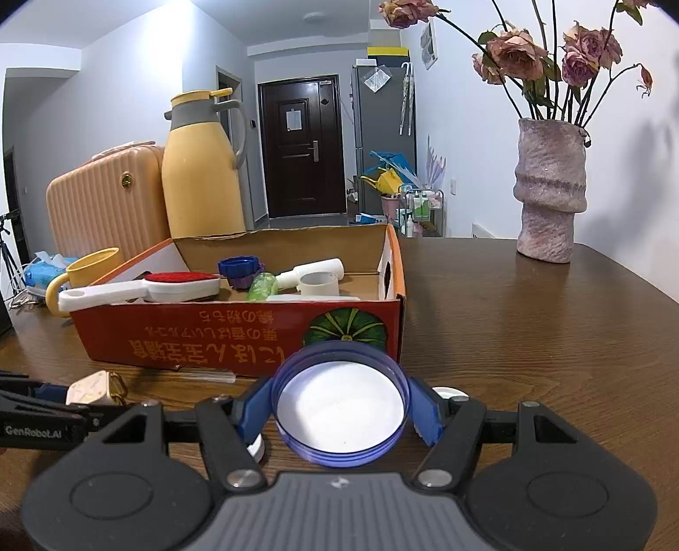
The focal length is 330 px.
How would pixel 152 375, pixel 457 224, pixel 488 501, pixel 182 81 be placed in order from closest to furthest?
pixel 488 501 < pixel 152 375 < pixel 457 224 < pixel 182 81

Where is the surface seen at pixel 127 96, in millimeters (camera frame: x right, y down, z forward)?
(-1955, -1728, 2206)

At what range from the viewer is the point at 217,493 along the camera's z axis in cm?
4.8

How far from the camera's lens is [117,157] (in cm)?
45.1

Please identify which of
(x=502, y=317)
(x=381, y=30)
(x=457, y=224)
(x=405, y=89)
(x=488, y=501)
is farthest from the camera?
(x=381, y=30)

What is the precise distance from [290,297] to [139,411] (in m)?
0.197

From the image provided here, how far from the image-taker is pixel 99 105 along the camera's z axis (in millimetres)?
2214

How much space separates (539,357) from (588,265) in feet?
1.186

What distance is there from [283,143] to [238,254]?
436.8cm

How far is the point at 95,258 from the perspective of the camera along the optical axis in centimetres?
42.3

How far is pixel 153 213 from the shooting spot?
1.636ft

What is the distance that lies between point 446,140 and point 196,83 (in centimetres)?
232.9

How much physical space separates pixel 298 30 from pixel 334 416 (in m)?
4.598

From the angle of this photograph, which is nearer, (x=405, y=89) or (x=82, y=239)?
(x=82, y=239)

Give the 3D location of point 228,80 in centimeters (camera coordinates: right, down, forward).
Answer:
(-132.9, -241.1, 328.5)

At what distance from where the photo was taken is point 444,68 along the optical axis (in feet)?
5.197

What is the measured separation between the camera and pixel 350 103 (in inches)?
160.57

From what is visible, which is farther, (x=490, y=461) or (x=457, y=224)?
(x=457, y=224)

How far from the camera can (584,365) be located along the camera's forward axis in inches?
8.78

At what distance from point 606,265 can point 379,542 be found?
2.145 feet

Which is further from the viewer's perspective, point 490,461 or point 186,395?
point 186,395

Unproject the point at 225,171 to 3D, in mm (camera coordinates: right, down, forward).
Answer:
(-190, -177, 504)

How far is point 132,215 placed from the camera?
48.9 centimetres
